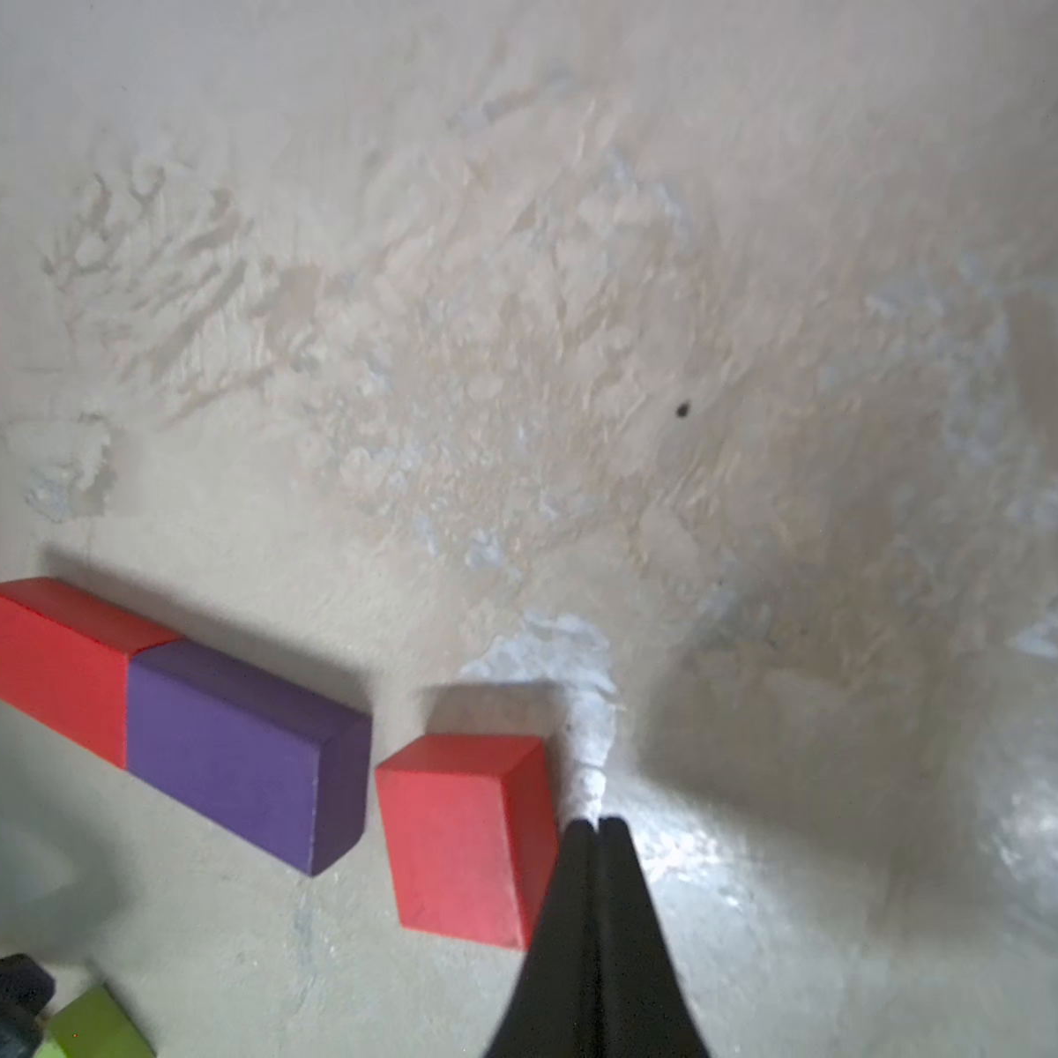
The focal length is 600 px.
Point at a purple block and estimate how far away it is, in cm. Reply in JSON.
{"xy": [241, 743], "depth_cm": 12.9}
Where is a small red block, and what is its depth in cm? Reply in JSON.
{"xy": [464, 787], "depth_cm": 10.7}
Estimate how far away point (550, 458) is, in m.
0.110
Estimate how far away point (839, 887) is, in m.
0.098
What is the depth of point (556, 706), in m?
0.115
